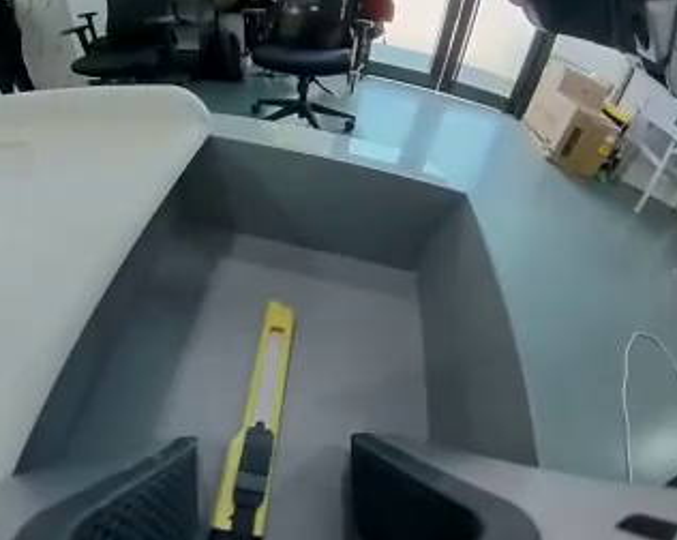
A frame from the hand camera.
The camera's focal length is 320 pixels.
open box position in the image:
<491, 339>
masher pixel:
Not in the image.
the yellow utility knife distance to camera:
11.2 cm.
